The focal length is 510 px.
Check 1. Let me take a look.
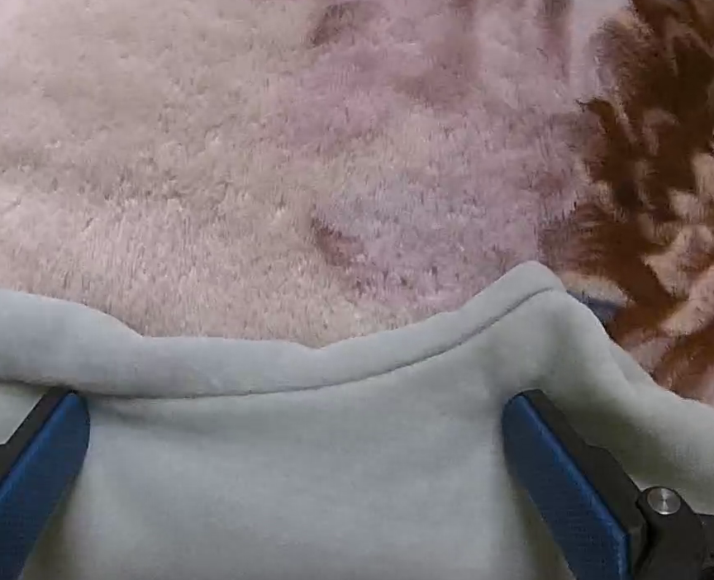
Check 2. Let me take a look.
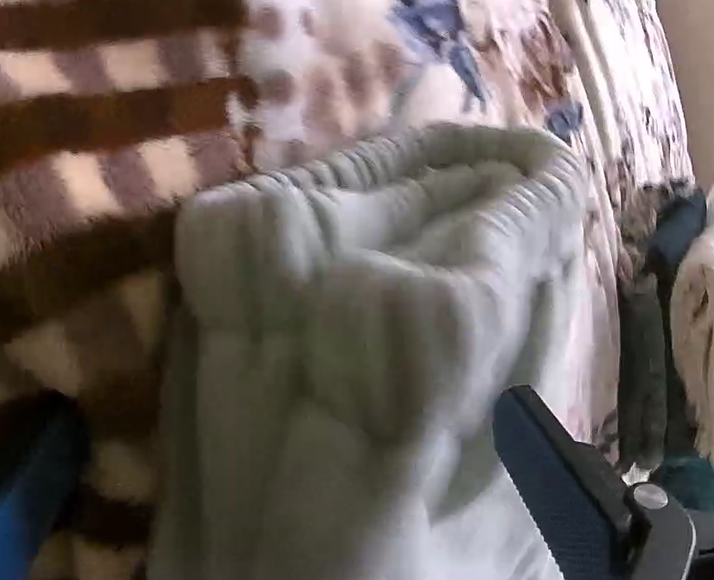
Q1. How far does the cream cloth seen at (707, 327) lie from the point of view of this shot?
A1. Approx. 44.7 centimeters

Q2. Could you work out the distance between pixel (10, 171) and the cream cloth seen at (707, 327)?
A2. Approx. 58.5 centimeters

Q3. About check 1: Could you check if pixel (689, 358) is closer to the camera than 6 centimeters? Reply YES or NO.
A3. NO

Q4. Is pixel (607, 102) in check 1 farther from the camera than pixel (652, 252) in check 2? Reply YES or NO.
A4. NO

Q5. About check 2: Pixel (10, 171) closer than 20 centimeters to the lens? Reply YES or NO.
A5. YES

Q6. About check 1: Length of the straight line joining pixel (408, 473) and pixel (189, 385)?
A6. Approx. 4.9 centimeters

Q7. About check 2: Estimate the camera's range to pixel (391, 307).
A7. Approx. 9.6 centimeters

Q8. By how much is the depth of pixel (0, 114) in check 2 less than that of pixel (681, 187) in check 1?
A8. 2.1 centimeters

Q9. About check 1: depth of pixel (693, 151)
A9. Approx. 9.9 centimeters

